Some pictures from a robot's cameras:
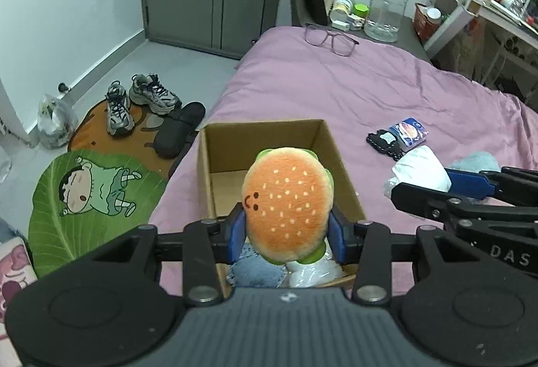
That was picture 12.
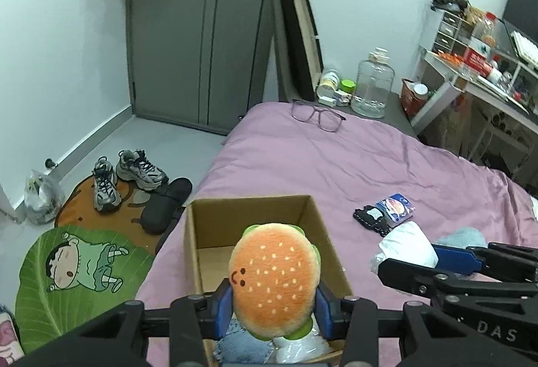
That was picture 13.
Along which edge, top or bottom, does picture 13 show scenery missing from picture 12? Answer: top
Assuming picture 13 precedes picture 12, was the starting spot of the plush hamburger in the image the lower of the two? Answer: yes
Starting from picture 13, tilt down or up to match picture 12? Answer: down
